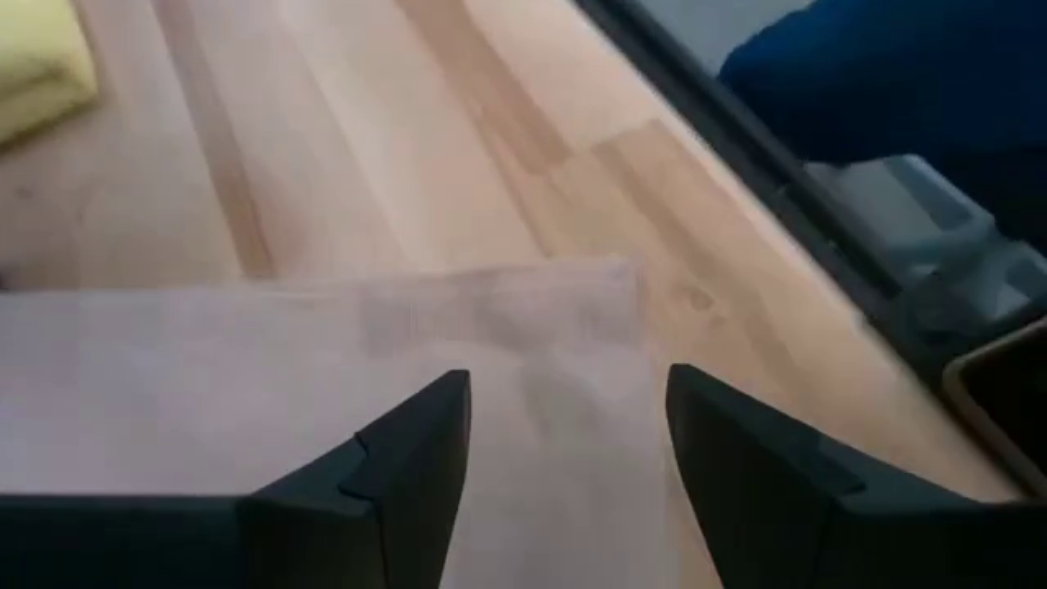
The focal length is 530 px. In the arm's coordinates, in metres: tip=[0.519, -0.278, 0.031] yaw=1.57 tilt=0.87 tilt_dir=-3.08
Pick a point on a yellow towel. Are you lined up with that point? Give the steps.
Yellow towel: at (49, 84)
Going straight down, the gripper lands at: (575, 425)
Gap right in the picture ≈ -0.172 m
Gap up in the picture ≈ 0.114 m
Picture right, in the arm's axes = (cos(yaw), sin(yaw)) = (cos(1.57), sin(1.57)) = (0.001, 1.000)
Picture up, in the arm's axes = (-sin(yaw), cos(yaw)) = (-1.000, 0.001)
Move = gap right · picture right + gap up · picture up = -0.172 · (0.001, 1.000) + 0.114 · (-1.000, 0.001) = (-0.114, -0.172) m
Target = tip + move = (0.519, -0.278) + (-0.114, -0.172) = (0.405, -0.450) m
Distance to move = √((-0.114)² + (-0.172)²) = 0.206 m
Lined up (within 0.02 m)? 0.206 ≥ 0.02, so no
